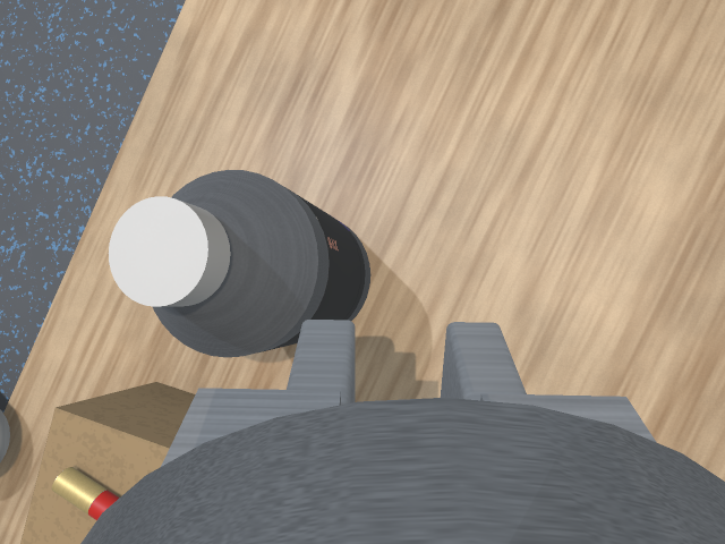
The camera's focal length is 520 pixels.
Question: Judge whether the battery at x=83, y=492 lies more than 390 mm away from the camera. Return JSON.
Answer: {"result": false}

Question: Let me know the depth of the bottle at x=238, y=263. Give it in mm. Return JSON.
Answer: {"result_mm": 154}

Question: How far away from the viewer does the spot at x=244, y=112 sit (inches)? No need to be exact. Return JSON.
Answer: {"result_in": 11}

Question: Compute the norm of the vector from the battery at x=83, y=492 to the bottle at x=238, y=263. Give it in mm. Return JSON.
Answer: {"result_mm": 123}

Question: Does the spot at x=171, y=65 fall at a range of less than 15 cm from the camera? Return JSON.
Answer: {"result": false}

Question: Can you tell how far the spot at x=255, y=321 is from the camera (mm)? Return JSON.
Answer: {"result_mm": 166}

